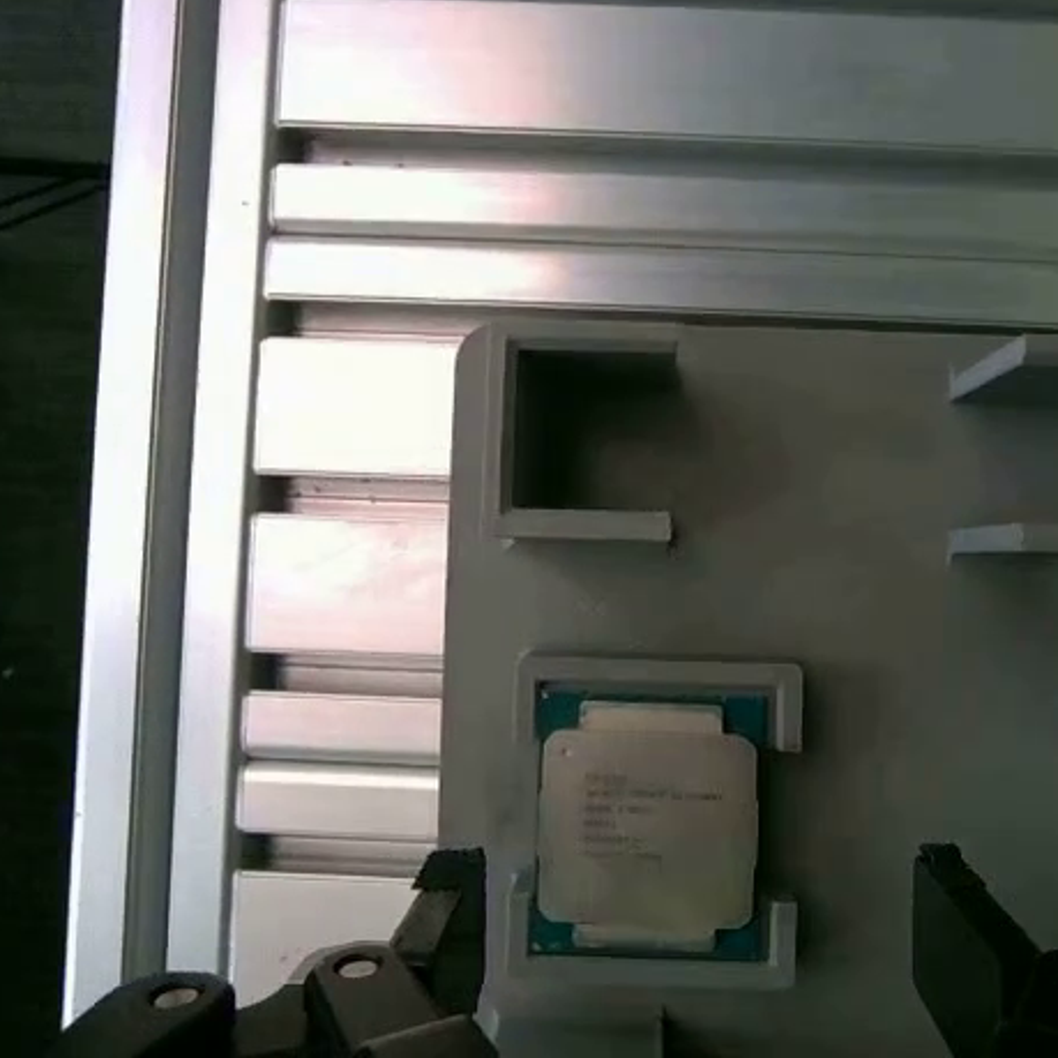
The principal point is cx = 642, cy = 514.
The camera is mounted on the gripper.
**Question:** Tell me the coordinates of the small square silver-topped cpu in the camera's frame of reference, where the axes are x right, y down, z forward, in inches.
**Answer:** [0.1, 2.5, 7.1]

